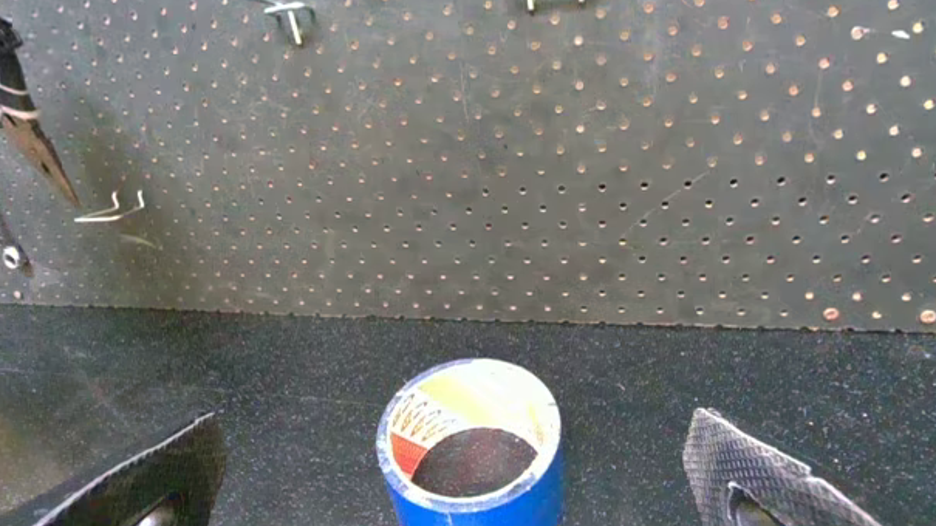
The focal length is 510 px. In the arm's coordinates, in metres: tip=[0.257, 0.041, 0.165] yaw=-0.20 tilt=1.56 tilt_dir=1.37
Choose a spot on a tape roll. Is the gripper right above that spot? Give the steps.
Tape roll: pixel (471, 446)
Going straight down, the gripper lands: below the image
Gap right in the image: about -0.014 m
Gap up in the image: about 0.130 m
Image right, in the arm's axes = (cos(yaw), sin(yaw)) = (cos(-0.20), sin(-0.20)) = (0.980, -0.199)
Image up, in the arm's axes = (-sin(yaw), cos(yaw)) = (0.199, 0.980)
Move = gap right * image right + gap up * image up = -0.014 * (0.980, -0.199) + 0.130 * (0.199, 0.980) = (0.012, 0.130) m
Goal = tip + move = (0.257, 0.041) + (0.012, 0.130) = (0.269, 0.171) m
Length of the move = sqrt(0.012^2 + 0.130^2) = 0.131 m
Lined up (within 0.02 m)? 0.131 >= 0.02, so no
